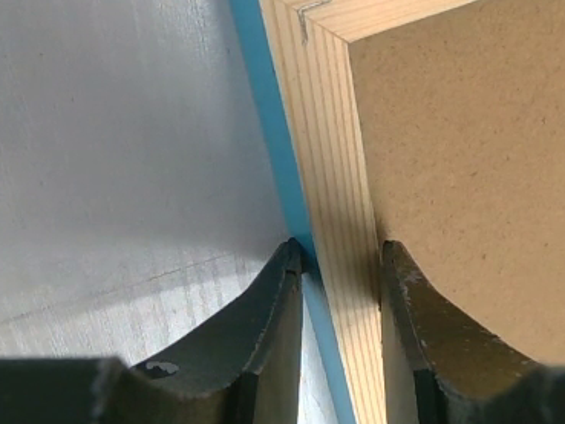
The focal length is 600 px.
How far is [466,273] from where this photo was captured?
0.16 meters

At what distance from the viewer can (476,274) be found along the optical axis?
160mm

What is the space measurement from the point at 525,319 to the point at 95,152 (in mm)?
134

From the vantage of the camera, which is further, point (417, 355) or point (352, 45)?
point (352, 45)

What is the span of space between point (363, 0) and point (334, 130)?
2.4 cm

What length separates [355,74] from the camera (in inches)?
4.59

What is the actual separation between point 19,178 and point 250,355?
62 millimetres

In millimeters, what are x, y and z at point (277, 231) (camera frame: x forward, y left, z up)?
(142, 1, -5)

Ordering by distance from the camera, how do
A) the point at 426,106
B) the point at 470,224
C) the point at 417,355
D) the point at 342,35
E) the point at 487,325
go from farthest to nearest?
the point at 487,325 > the point at 470,224 > the point at 426,106 > the point at 342,35 > the point at 417,355

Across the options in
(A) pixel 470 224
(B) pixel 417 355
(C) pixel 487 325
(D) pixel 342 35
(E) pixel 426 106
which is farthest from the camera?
(C) pixel 487 325

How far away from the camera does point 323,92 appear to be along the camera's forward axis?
0.351 ft

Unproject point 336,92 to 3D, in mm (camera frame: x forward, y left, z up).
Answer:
(108, -10, 22)

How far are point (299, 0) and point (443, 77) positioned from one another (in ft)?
0.14

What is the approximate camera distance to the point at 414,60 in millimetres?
119

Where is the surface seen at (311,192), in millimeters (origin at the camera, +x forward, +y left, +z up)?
(117, -6, 4)

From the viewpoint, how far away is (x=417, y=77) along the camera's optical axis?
12.2cm

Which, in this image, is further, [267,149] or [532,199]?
[532,199]

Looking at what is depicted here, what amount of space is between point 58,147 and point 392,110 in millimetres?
66

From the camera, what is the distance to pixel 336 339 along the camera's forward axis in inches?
5.60

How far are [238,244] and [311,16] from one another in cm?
5.9

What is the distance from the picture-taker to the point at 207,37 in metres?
0.11

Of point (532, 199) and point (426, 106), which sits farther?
point (532, 199)

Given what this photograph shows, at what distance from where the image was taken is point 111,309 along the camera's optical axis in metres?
0.14
